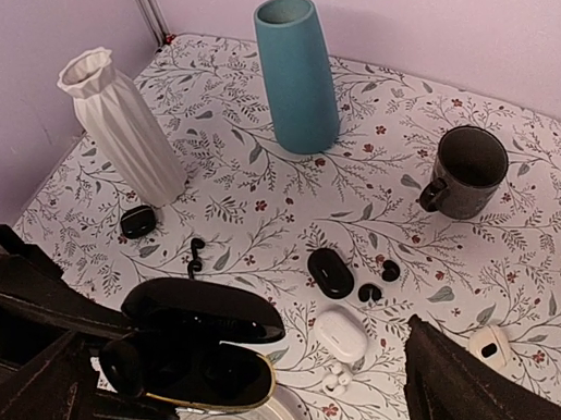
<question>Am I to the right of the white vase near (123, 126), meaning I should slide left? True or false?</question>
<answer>True</answer>
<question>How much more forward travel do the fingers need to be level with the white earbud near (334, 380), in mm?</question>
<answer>145 mm or so.</answer>
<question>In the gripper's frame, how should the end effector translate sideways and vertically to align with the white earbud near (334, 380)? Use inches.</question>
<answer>It's 3.8 in right and 10.4 in down.</answer>
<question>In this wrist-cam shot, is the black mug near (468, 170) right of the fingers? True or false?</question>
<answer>True</answer>
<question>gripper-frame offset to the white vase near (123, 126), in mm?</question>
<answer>It's 136 mm left, 50 mm down and 327 mm forward in the gripper's frame.</answer>
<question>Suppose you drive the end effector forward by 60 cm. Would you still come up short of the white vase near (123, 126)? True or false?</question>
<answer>False</answer>
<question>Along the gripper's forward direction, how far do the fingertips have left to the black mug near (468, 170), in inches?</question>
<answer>12.4 in along the approach axis.</answer>
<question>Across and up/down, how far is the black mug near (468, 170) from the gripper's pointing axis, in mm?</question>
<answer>The in-plane displacement from the gripper axis to the black mug near (468, 170) amounts to 294 mm right and 102 mm down.</answer>
